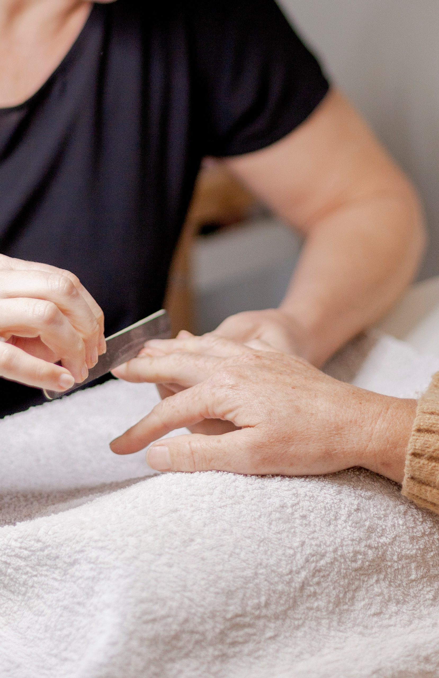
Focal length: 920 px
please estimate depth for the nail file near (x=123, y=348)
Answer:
25.8 inches
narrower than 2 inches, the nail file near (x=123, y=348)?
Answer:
yes
